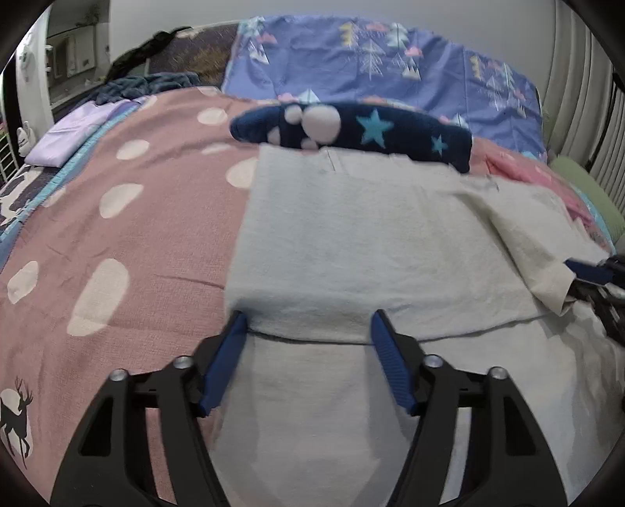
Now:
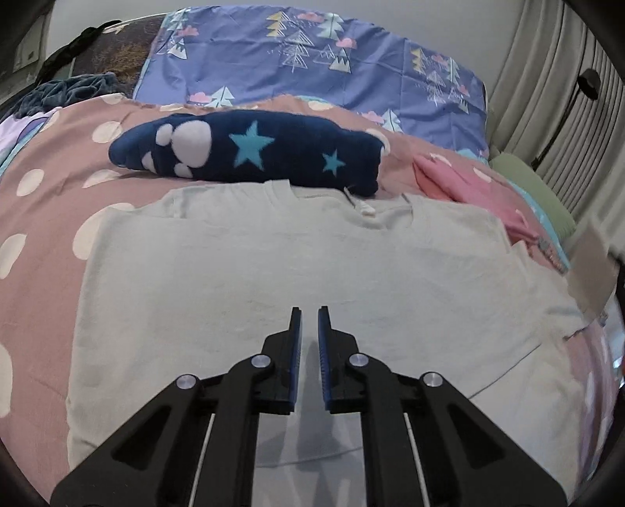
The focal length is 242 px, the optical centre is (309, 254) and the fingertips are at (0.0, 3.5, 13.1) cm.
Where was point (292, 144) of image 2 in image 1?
[408, 128]
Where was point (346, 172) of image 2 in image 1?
[448, 153]
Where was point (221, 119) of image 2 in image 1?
[344, 106]
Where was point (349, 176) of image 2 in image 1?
[450, 156]
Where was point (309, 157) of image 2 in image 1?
[421, 139]
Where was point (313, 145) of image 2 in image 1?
[424, 129]
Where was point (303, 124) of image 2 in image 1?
[412, 114]
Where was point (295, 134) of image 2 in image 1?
[408, 121]
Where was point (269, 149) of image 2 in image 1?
[390, 131]
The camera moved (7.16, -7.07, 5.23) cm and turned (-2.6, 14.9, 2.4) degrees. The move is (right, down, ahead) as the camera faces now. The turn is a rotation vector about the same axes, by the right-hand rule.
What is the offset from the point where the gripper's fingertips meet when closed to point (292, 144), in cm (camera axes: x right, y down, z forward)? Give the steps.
Same point in image 1: (408, 128)
Lens distortion: too large to triangulate
Depth by eye ≈ 24.5 cm
Right of the camera ≈ -1.9 cm
Down from the camera ≈ -12.2 cm
Offset = (right, down, depth) − fingertips = (-1.9, -12.2, 24.5) − (0.0, 3.5, 13.1) = (-1.9, -15.7, 11.4) cm
Between the fingers? no
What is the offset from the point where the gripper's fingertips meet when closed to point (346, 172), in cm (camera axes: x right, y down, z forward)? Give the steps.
Same point in image 1: (448, 153)
Lens distortion: too large to triangulate
Depth by eye ≈ 25.5 cm
Right of the camera ≈ 4.1 cm
Down from the camera ≈ -9.1 cm
Offset = (right, down, depth) − fingertips = (4.1, -9.1, 25.5) − (0.0, 3.5, 13.1) = (4.1, -12.6, 12.4) cm
Between the fingers? no
